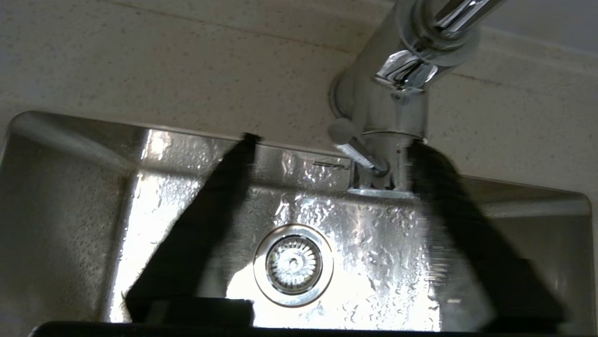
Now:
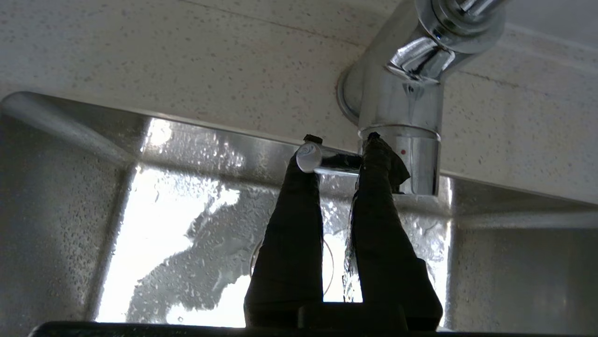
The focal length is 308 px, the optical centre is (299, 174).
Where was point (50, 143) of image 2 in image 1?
[57, 158]
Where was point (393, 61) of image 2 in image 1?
[380, 72]
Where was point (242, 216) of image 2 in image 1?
[243, 217]
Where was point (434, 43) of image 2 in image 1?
[416, 57]
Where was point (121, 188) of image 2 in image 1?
[124, 196]
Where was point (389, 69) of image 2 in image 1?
[376, 81]
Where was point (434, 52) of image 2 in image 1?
[416, 65]
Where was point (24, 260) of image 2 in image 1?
[38, 270]
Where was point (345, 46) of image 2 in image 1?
[336, 53]
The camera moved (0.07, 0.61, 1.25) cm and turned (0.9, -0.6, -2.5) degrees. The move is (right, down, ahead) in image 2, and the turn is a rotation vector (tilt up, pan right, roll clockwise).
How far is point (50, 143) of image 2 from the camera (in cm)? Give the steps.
In image 1: (57, 158)
Lens distortion: small
With the camera's turn undone = (57, 158) rotated by (-0.9, 0.6, 2.5) degrees = (63, 153)
Shift in x = 63 - 50 = 13 px
Pixels from centre = 63 - 299 = -236 px
Depth = (focal length · move right - pixels from centre · move ahead) / shift = (308 · 0.07 - (-236) · 1.25) / 13 = (21.56 - (-295)) / 13 = 316.56 / 13 = 24.4 cm
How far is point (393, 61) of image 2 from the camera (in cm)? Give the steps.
In image 1: (380, 72)
Lens distortion: small
With the camera's turn undone = (380, 72) rotated by (-0.9, 0.6, 2.5) degrees = (387, 81)
Shift in y = 81 - 61 = 20 px
Pixels from centre = 81 - 174 = -93 px
Depth = (focal length · move down - pixels from centre · move ahead) / shift = (308 · 0.61 - (-93) · 1.25) / 20 = (187.88 - (-116.25)) / 20 = 304.13 / 20 = 15.2 cm
